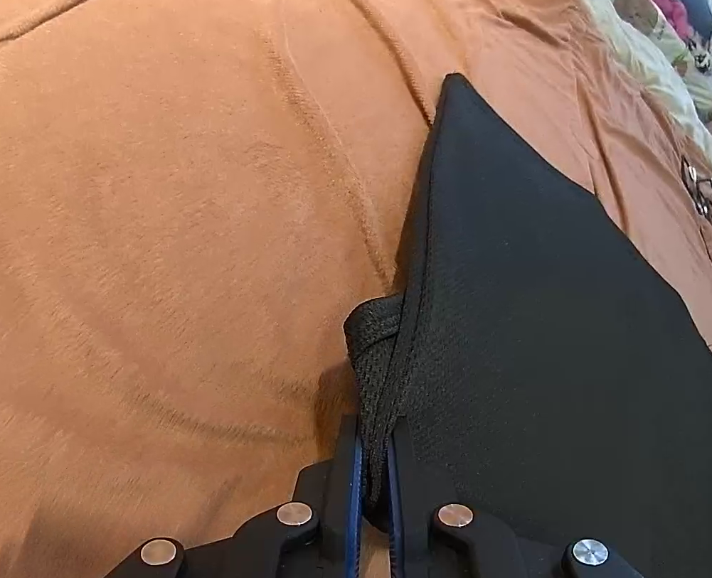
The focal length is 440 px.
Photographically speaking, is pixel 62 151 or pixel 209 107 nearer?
pixel 62 151

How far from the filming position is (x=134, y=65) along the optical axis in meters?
0.164

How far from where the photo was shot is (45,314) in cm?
11.2

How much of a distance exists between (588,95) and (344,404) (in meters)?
0.544

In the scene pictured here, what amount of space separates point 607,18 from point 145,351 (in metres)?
1.004

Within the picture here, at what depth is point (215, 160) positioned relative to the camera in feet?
0.547

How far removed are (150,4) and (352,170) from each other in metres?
0.153

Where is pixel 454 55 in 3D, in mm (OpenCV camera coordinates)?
(82, -201, 325)

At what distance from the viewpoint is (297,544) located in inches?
2.64

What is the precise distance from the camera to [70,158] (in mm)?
134

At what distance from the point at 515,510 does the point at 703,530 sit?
27.0 centimetres

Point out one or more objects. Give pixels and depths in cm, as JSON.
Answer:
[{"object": "small black garment", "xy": [545, 334], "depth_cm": 20.8}, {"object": "orange blanket", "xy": [118, 192], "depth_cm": 14.0}]

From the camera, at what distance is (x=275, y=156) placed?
18.3 centimetres

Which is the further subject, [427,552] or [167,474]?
[167,474]

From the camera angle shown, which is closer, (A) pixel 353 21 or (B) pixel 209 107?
(B) pixel 209 107

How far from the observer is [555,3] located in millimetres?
572

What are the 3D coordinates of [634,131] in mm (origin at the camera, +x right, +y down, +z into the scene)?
(439, -259, 554)

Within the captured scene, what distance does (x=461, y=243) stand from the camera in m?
0.196
